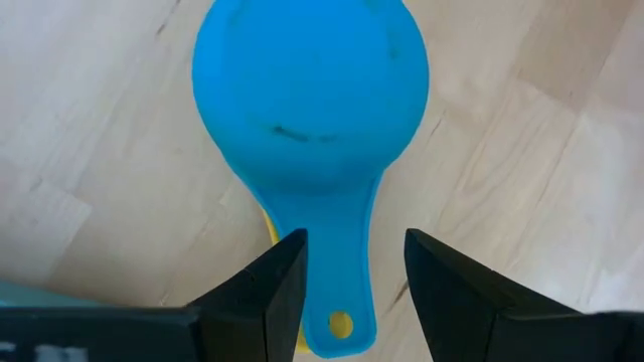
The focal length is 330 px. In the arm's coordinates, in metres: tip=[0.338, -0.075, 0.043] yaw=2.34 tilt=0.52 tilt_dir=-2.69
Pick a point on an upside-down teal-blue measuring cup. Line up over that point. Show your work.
Upside-down teal-blue measuring cup: pixel (309, 96)
Going straight down, the gripper lands at: (344, 239)
Error right in the image ≈ -0.018 m
Error up in the image ≈ 0.042 m
Image right, in the arm's axes = (cos(yaw), sin(yaw)) = (cos(2.34), sin(2.34)) = (-0.696, 0.718)
Image up, in the arm's axes = (-sin(yaw), cos(yaw)) = (-0.718, -0.696)
Move = error right · image right + error up · image up = -0.018 · (-0.696, 0.718) + 0.042 · (-0.718, -0.696) = (-0.018, -0.042) m
Goal = tip + move = (0.338, -0.075) + (-0.018, -0.042) = (0.320, -0.117) m
Distance to move = √((-0.018)² + (-0.042)²) = 0.046 m
Lined up before the move (within 0.02 m)? 0.046 ≥ 0.02, so no
